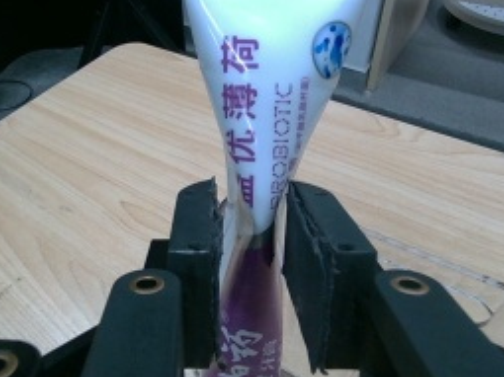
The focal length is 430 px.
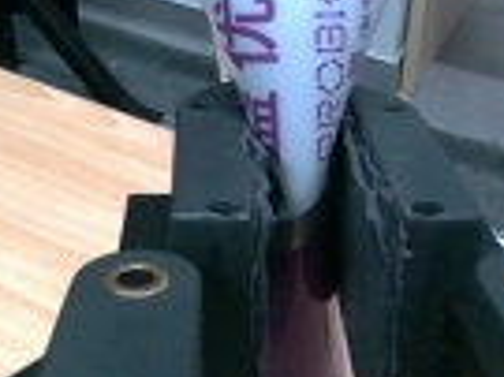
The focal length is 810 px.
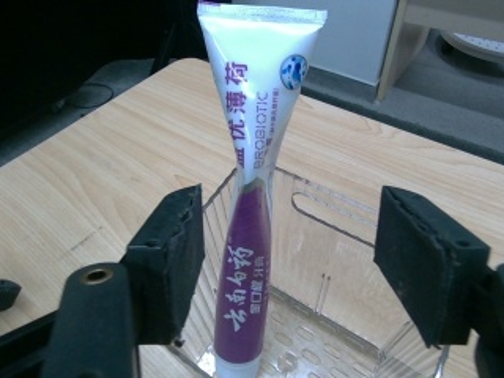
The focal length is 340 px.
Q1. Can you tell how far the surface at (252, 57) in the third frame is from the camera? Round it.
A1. 0.12m

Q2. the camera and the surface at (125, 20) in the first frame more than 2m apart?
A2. no

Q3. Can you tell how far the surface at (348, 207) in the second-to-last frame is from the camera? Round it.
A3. 0.09m

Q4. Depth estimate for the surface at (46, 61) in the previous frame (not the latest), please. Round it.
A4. 1.51m

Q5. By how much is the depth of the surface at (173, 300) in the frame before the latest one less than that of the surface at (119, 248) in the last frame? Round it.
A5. 0.21m

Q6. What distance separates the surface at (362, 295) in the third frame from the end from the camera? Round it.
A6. 0.08m

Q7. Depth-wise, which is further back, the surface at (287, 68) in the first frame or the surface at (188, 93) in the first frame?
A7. the surface at (188, 93) in the first frame

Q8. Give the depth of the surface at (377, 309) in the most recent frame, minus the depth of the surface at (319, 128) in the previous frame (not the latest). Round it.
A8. 0.11m

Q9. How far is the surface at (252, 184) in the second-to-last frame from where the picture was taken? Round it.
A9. 0.08m

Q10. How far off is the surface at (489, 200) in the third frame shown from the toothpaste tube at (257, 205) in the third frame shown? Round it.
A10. 0.25m

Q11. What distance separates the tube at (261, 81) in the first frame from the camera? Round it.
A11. 0.08m

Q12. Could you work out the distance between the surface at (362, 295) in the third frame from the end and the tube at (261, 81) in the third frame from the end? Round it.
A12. 0.04m

